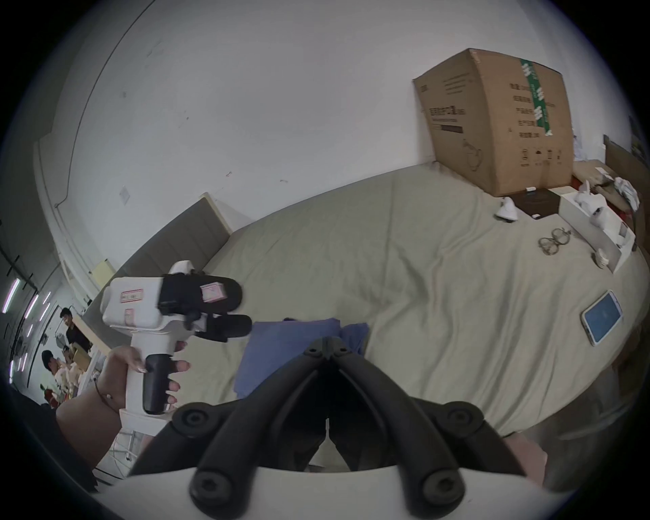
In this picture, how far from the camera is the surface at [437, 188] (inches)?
24.8

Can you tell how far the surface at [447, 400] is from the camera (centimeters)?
18.0

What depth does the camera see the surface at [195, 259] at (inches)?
39.6

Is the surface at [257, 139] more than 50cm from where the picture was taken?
Yep.

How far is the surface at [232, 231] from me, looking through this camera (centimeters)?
139.1

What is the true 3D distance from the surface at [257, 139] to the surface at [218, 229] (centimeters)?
68.2

